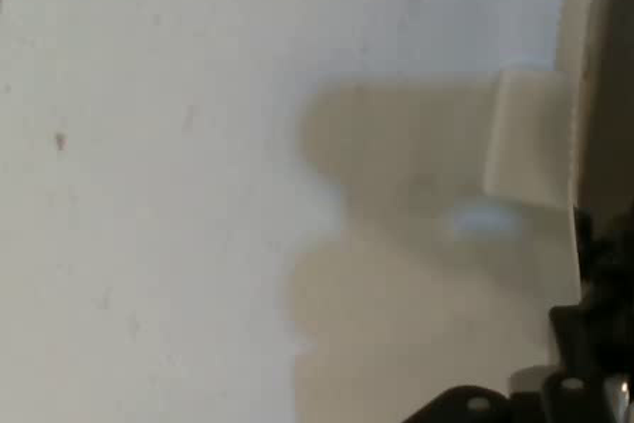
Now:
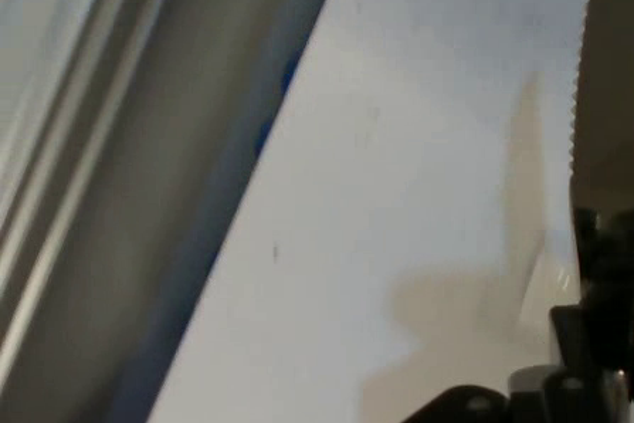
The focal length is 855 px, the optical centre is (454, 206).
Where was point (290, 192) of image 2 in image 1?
[66, 56]
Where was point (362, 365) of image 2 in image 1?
[245, 316]
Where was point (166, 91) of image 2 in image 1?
out of view
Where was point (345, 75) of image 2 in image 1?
out of view
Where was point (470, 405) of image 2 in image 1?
on the gripper
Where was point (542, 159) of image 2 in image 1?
out of view
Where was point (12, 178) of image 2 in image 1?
out of view
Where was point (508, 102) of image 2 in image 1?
out of view
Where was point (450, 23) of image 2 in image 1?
out of view
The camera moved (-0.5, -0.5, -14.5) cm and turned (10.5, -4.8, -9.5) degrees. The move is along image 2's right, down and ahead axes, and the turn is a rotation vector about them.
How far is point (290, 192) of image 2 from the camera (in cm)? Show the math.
In image 1: (66, 56)
Lens distortion: small
With the camera's turn undone = (66, 56) rotated by (-10.5, 4.8, 9.5) degrees = (172, 163)
Disparity in x = 172 − 290 = -118 px
Pixels from centre = 172 − 454 = -282 px
Depth = (focal length × move right − pixels from centre × move ahead) / disparity = (855 × (-0.5) − (-282) × (-14.5)) / (-118) = (-427.5 − 4089) / (-118) = -4516.5 / (-118) = 38.3 cm
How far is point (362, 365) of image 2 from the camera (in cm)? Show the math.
In image 1: (245, 316)
Lens distortion: small
With the camera's turn undone = (245, 316) rotated by (-10.5, 4.8, 9.5) degrees = (284, 445)
Disparity in y = 445 − 365 = 80 px
Pixels from centre = 445 − 206 = 239 px
Depth = (focal length × move down − pixels from centre × move ahead) / disparity = (855 × (-0.5) − 239 × (-14.5)) / 80 = (-427.5 − (-3465.5)) / 80 = 3038 / 80 = 38.0 cm
